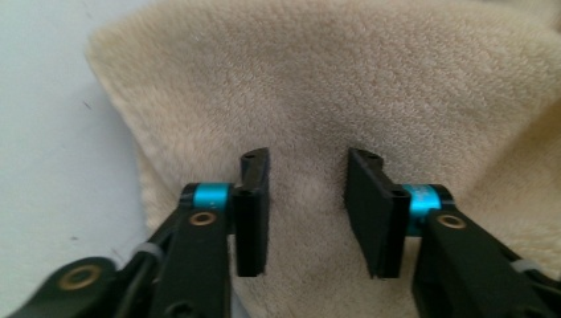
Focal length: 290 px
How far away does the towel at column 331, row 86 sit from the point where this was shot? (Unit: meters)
0.11 m.
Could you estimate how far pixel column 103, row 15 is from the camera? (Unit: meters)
0.18 m.
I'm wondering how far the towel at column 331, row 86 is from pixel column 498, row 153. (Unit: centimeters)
7 cm.
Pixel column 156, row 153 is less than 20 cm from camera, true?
Yep.
